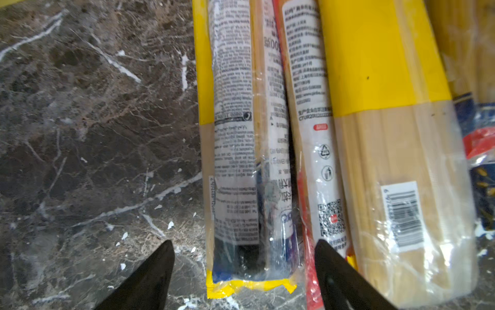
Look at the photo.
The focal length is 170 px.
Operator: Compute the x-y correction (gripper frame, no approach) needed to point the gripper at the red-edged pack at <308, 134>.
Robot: 5.2 cm right and 3.7 cm up
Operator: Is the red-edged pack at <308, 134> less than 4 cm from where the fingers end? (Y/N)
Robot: N
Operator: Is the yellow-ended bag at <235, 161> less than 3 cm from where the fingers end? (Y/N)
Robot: N
